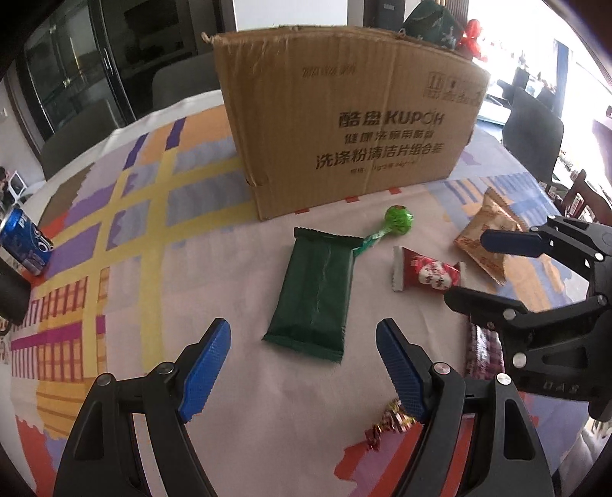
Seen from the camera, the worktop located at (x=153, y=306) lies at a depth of 0.164 meters.
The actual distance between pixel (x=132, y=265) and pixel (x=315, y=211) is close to 0.184 meters.
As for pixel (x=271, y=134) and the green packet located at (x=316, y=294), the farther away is the green packet located at (x=316, y=294).
